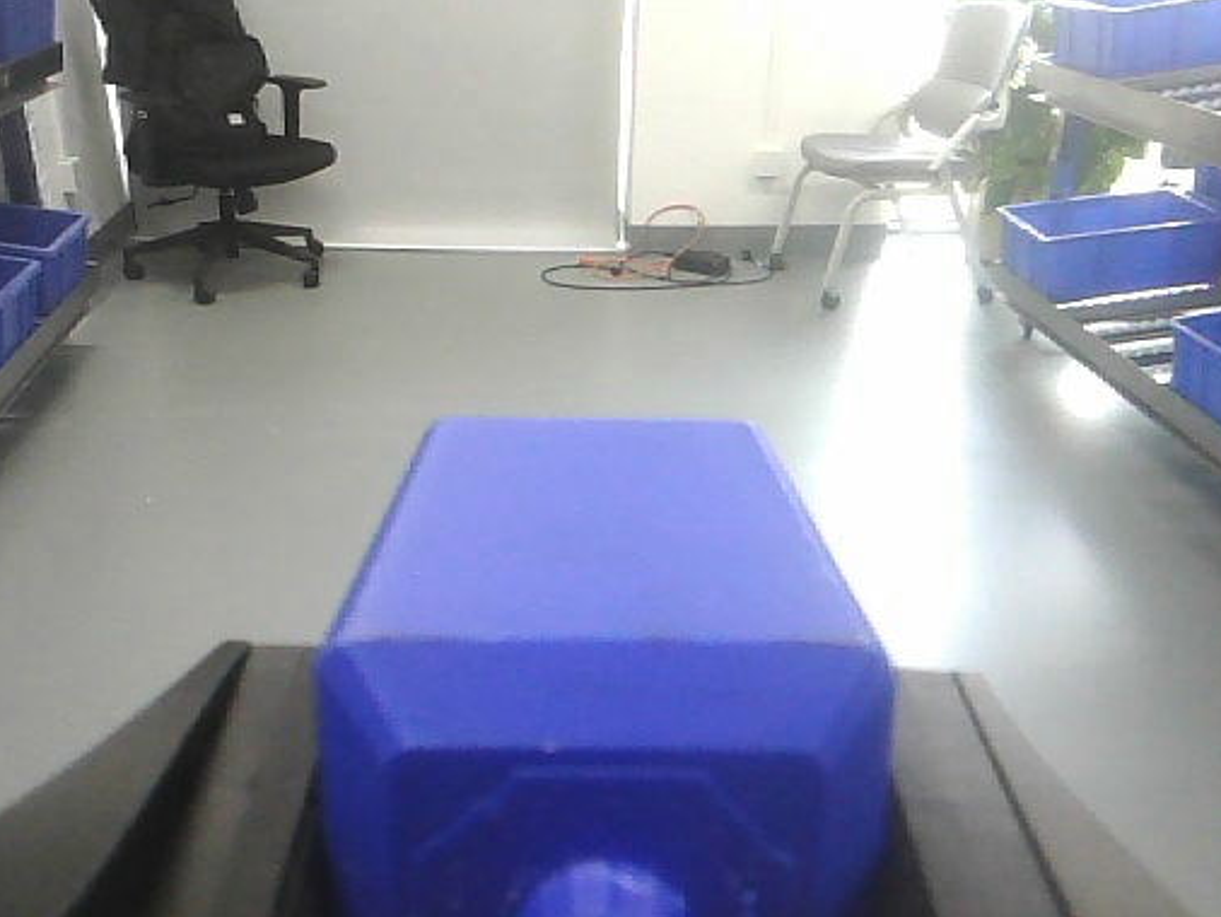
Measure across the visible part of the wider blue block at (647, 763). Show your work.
Physical size ≈ 4.1 cm
Edges: (324, 763), (889, 763)
Size in pixels = 889 - 324 = 565 px
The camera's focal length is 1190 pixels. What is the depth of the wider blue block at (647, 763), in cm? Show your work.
Depth = focal length · physical size / size in pixels = 1190 · 4.1 / 565 = 8.6 cm
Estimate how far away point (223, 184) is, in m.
3.435
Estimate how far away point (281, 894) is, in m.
0.082
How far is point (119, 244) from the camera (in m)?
3.671
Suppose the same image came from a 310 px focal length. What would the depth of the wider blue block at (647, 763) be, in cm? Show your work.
Depth = focal length · physical size / size in pixels = 310 · 4.1 / 565 = 2.2 cm
